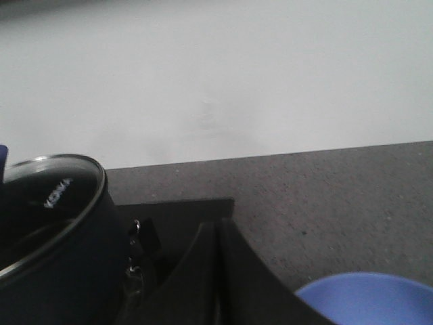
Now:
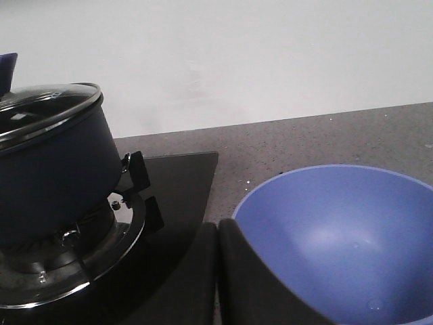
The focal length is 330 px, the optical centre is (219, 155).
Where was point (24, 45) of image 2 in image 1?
[22, 76]
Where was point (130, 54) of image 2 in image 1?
[137, 86]
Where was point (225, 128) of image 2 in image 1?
[240, 161]
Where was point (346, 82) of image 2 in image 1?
[374, 113]
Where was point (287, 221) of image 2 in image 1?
out of view
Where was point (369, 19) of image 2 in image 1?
[404, 48]
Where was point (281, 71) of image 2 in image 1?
[303, 102]
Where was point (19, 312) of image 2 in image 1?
out of view
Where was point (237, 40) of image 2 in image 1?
[254, 71]
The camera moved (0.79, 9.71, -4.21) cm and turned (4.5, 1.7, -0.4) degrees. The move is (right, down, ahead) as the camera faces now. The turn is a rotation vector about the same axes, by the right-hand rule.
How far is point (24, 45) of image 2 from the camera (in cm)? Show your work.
In image 1: (22, 76)
Lens distortion: small
Without the rotation = (22, 76) rotated by (-4.5, -1.7, 0.4) degrees = (12, 100)
Parallax in y = 100 - 45 = 55 px
Pixels from centre = 100 - 155 = -55 px
Depth = (focal length * move down - pixels from centre * move ahead) / parallax = (330 * 9.71 - (-55) * (-4.21)) / 55 = (3204.3 - 231.55) / 55 = 2972.75 / 55 = 54.0 cm
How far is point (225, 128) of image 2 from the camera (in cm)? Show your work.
In image 1: (240, 161)
Lens distortion: small
Without the rotation = (240, 161) rotated by (-4.5, -1.7, 0.4) degrees = (230, 187)
Parallax in y = 187 - 128 = 59 px
Pixels from centre = 187 - 155 = 32 px
Depth = (focal length * move down - pixels from centre * move ahead) / parallax = (330 * 9.71 - 32 * (-4.21)) / 59 = (3204.3 - (-134.72)) / 59 = 3339.02 / 59 = 56.6 cm
